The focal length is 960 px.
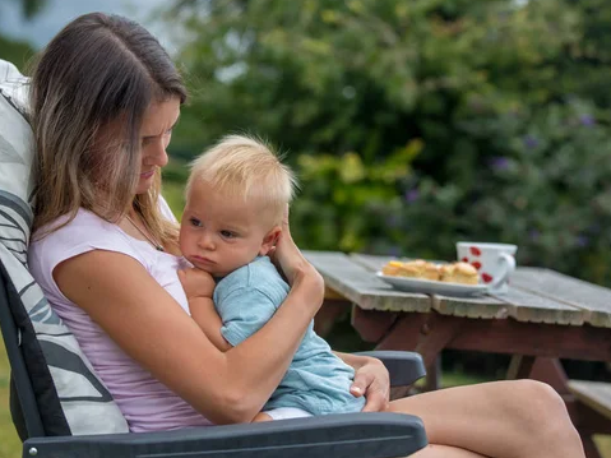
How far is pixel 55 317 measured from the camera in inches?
66.1

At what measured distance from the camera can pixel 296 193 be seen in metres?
6.50

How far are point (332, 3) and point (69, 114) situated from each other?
5.66 metres

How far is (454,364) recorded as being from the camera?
6307 millimetres

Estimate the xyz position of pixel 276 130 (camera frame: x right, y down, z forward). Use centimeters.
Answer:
(-21, -70, 680)

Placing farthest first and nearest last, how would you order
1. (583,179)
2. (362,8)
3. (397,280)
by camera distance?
(362,8)
(583,179)
(397,280)

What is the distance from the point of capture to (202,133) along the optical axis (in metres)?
7.15

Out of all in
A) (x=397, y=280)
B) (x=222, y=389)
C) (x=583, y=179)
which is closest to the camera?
(x=222, y=389)

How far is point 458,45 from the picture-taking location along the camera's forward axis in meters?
6.56

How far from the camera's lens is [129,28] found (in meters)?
1.86

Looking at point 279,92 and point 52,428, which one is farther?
point 279,92

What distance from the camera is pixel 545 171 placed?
5.86 meters

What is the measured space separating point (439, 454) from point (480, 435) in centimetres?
10

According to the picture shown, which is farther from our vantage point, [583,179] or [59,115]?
[583,179]

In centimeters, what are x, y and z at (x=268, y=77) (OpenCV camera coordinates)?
(-27, -111, 696)

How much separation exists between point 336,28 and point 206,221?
5562 millimetres

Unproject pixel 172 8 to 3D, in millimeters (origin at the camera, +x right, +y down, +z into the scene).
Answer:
(-1231, -2049, 8837)

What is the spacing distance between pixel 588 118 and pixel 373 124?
4.87 ft

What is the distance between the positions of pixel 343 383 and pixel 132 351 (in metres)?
0.49

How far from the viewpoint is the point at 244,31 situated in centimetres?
762

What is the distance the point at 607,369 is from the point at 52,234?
4823 millimetres

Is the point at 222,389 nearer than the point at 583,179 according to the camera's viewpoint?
Yes

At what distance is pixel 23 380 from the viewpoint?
1653mm
